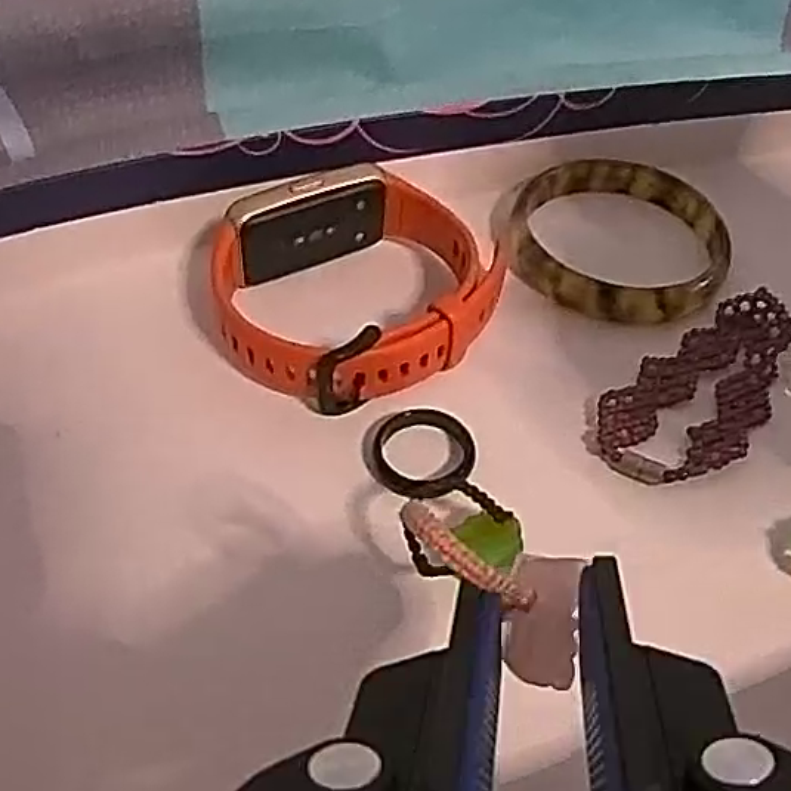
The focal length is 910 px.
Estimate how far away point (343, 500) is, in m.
0.187
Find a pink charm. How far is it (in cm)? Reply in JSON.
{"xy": [543, 635], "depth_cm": 12.5}
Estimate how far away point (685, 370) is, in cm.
22.2
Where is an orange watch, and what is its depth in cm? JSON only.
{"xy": [289, 228], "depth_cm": 21.9}
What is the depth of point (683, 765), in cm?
8.1
